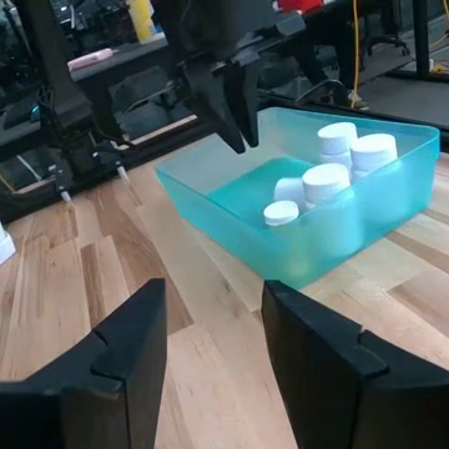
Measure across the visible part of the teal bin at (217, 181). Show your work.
Actual size: about 21.2 cm
Opposite edges: (210, 236), (408, 125)
Size in pixels = sqrt((408 - 210)^2 + (236 - 125)^2) = 227 px
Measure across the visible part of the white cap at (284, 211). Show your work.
Actual size: about 2.6 cm
Opposite edges: (265, 216), (298, 209)
Size in pixels = sqrt((298 - 265)^2 + (216 - 209)^2) = 34 px
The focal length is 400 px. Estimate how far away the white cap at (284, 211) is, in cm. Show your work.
Distance = focal length * actual size / size in pixels = 400 * 2.6 / 34 = 30.6 cm
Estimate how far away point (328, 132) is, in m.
0.388
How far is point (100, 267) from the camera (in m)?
0.475
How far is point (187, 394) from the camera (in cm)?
28.1
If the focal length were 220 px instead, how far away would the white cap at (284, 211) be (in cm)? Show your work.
Distance = focal length * actual size / size in pixels = 220 * 2.6 / 34 = 16.8 cm
